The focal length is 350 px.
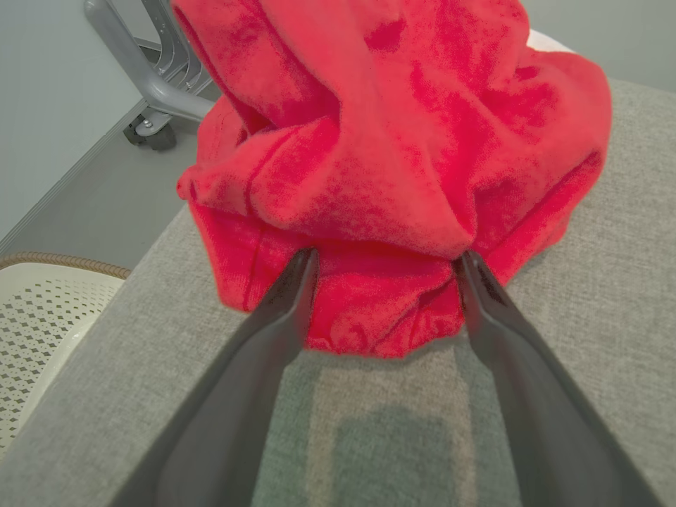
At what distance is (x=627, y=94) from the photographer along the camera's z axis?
17.0 cm

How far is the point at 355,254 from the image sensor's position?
0.343ft

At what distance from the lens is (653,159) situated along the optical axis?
144 mm

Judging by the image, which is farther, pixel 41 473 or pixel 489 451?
pixel 41 473

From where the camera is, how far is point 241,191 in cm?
9.4

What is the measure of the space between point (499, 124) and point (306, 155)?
0.055 m

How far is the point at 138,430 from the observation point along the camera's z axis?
129 millimetres

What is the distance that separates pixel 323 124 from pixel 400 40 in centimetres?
4.1

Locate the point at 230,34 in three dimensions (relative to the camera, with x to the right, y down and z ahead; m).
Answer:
(-0.027, -0.055, 0.087)

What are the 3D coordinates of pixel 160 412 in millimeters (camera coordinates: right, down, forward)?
(-63, 57, 130)

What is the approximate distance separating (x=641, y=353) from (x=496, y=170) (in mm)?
83

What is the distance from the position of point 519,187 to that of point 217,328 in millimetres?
121

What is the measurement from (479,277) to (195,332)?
4.44 inches

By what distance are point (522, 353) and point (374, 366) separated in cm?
6.1

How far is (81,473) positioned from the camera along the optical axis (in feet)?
0.416

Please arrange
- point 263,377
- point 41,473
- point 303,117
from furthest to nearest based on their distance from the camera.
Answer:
point 41,473
point 303,117
point 263,377

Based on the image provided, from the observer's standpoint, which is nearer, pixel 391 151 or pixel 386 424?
pixel 391 151

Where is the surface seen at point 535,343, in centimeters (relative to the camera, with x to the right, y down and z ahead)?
(4.2, 1.9, 6.8)

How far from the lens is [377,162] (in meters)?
0.082

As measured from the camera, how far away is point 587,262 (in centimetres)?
12.4

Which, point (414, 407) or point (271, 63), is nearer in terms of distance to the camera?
point (271, 63)

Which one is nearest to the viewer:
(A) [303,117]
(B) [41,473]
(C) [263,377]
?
(C) [263,377]

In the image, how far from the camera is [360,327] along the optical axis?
10.6cm
